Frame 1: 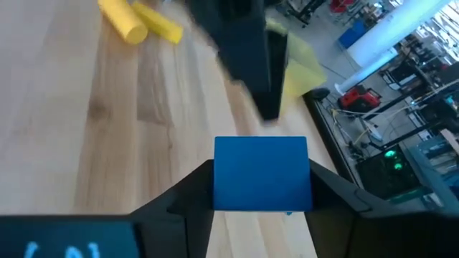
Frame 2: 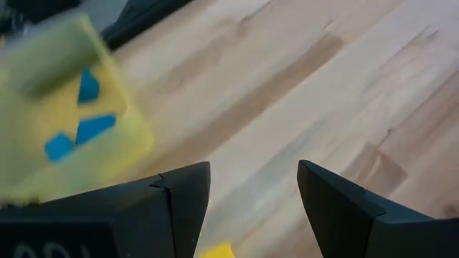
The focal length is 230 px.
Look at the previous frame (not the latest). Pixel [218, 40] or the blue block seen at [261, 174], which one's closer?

Of the blue block seen at [261, 174] and pixel [218, 40], the camera is closer to the blue block seen at [261, 174].

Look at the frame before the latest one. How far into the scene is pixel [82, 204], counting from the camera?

The depth of pixel [82, 204] is 16.8 cm.

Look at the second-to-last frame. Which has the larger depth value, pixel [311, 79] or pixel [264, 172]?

Checking pixel [311, 79] against pixel [264, 172], the farther from the camera turns out to be pixel [311, 79].

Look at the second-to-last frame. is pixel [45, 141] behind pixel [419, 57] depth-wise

No.

